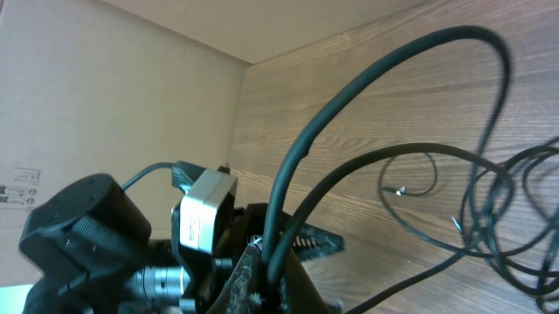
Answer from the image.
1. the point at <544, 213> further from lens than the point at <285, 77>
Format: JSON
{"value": false}
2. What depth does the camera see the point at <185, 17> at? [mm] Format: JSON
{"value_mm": 751}
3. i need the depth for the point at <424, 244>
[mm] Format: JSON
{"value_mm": 453}
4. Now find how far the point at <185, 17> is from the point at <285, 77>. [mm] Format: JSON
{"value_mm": 313}
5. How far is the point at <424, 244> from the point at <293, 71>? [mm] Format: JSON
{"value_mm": 561}
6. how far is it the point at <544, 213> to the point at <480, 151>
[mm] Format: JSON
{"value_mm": 105}
